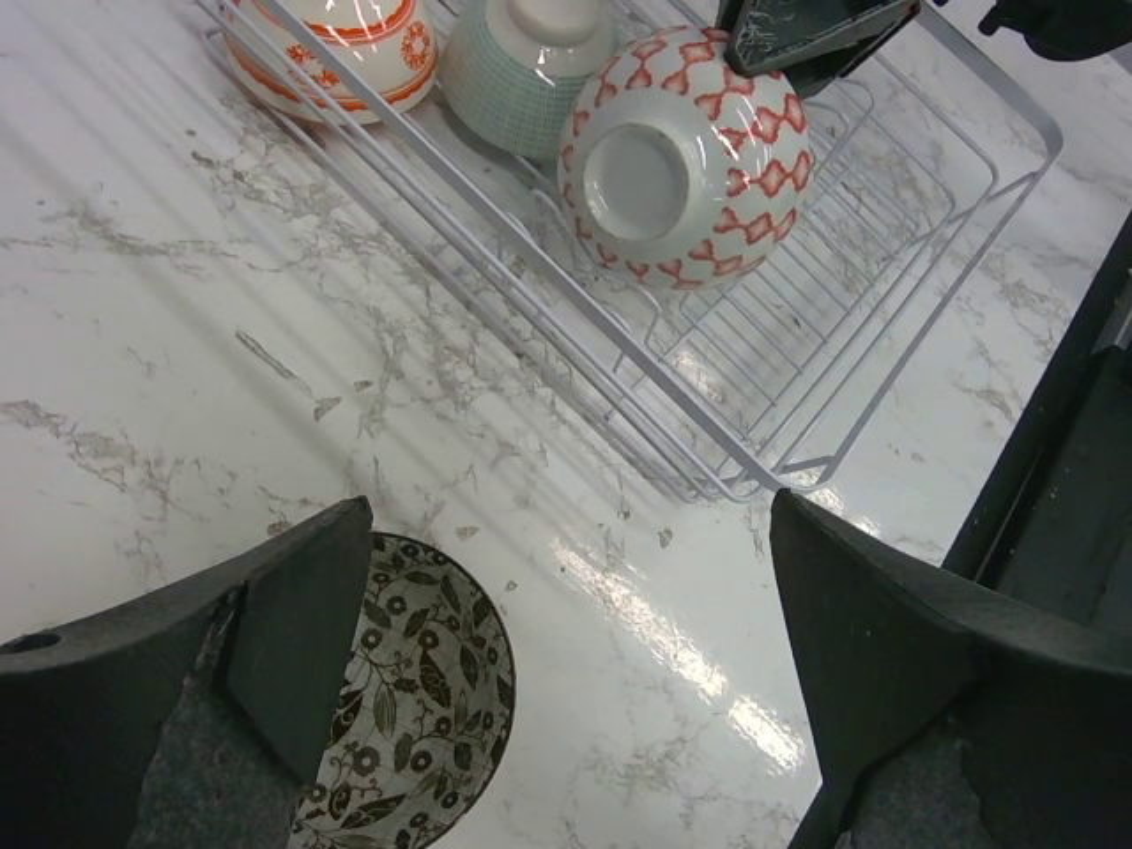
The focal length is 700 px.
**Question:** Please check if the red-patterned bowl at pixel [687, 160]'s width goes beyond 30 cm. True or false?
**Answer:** false

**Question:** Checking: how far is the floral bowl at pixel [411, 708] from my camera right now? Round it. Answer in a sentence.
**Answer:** Relative to the camera, the floral bowl at pixel [411, 708] sits at a depth of 29 cm.

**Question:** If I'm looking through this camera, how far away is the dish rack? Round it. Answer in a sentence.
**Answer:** Measured from the camera, the dish rack is 27 cm away.

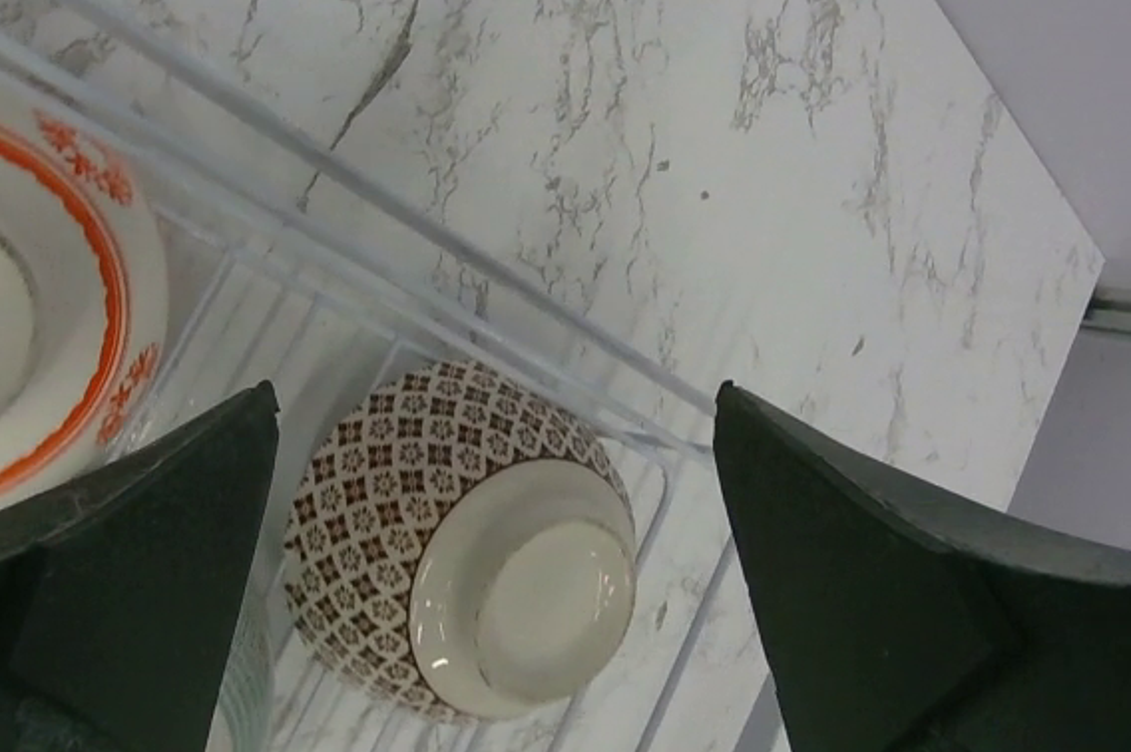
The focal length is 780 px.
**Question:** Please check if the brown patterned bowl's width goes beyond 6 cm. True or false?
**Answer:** true

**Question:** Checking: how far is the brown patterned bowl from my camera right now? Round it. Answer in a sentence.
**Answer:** Relative to the camera, the brown patterned bowl sits at a depth of 21 cm.

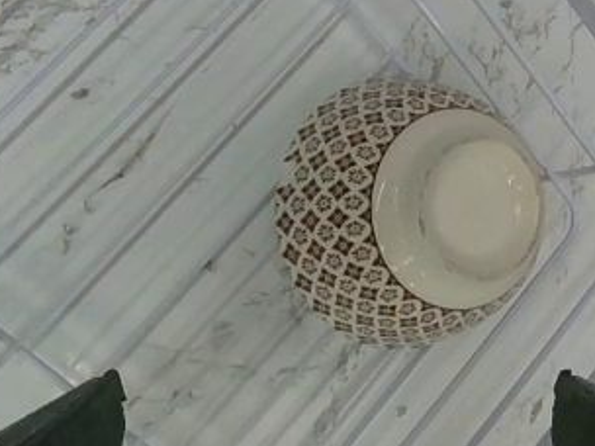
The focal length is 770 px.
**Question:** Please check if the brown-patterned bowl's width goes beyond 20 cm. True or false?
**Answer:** false

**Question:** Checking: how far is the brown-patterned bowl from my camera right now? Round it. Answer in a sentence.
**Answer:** Relative to the camera, the brown-patterned bowl sits at a depth of 27 cm.

